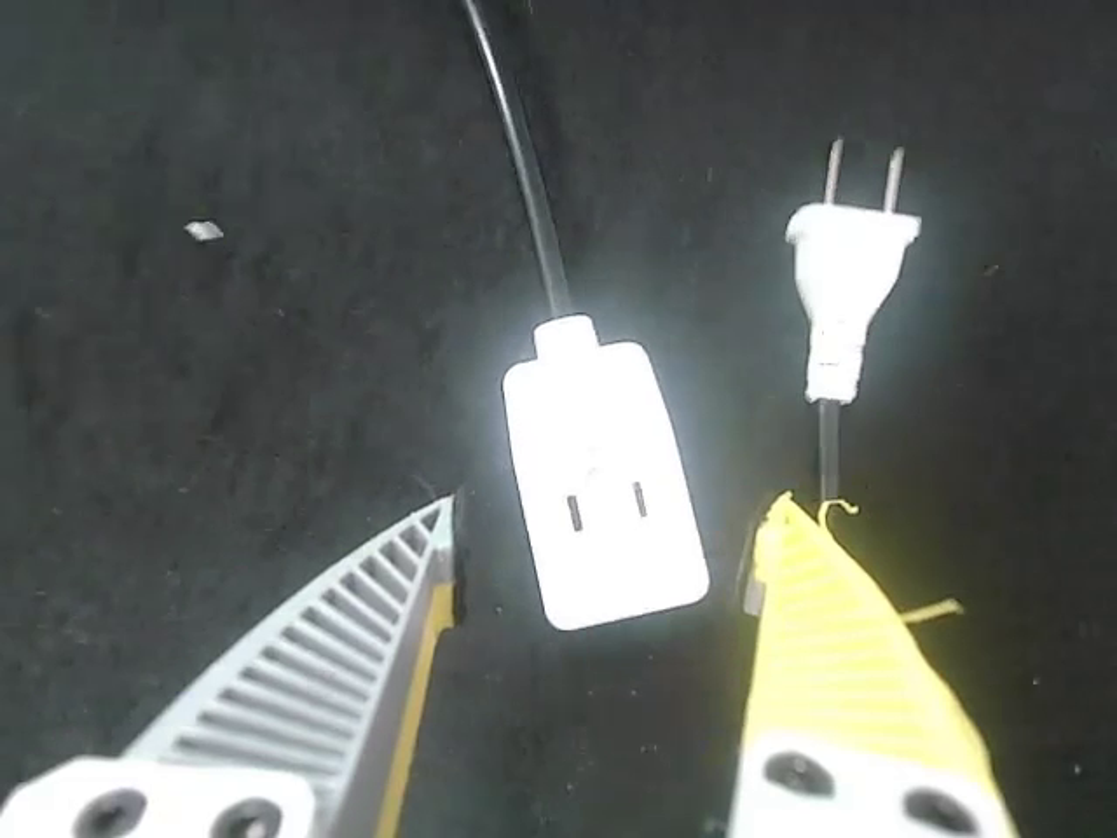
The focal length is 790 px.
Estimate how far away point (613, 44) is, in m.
0.181
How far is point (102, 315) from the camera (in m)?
0.171
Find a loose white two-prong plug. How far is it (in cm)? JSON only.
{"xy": [850, 281], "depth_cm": 16.2}
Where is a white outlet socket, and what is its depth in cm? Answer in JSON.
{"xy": [603, 496], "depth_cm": 13.8}
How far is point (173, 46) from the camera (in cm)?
18.5
